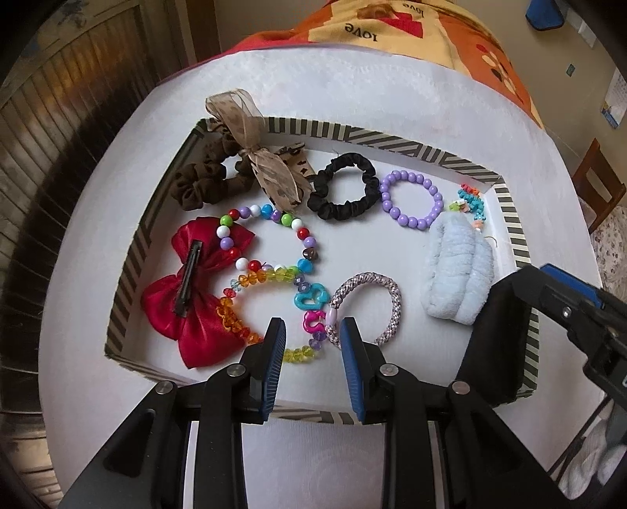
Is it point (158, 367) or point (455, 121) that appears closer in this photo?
point (158, 367)

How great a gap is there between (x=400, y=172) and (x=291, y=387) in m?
0.209

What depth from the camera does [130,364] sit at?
0.117 meters

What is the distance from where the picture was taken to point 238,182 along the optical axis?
181 mm

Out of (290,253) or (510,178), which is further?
(510,178)

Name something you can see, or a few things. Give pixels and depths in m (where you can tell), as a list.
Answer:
- gauze ribbon (235,157)
- purple bead bracelet (412,200)
- braided silver hair tie (376,298)
- black scrunchie (341,186): 0.206 m
- red bow (196,302): 0.147 m
- striped shallow box (129,282): 0.136 m

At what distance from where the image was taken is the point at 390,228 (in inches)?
7.69

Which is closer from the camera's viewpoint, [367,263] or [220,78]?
[367,263]

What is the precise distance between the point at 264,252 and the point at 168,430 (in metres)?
0.142

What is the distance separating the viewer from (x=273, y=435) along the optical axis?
0.131 meters

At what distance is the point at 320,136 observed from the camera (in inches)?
8.09

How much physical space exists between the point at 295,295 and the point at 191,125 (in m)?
0.239

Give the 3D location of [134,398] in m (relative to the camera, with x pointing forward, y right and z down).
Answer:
(0.127, -0.140, 0.106)

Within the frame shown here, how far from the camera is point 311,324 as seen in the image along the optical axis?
6.32 inches

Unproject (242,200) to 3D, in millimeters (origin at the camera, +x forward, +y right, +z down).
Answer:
(193, -60, -53)

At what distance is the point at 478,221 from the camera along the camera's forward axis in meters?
0.201

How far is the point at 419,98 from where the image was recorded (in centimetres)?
23.1

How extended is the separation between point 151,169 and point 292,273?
19.9cm
